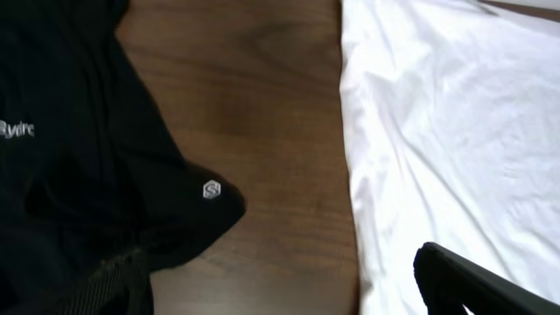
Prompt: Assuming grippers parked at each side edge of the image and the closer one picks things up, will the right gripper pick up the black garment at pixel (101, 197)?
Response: no

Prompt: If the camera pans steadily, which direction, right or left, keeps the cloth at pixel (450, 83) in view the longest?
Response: right

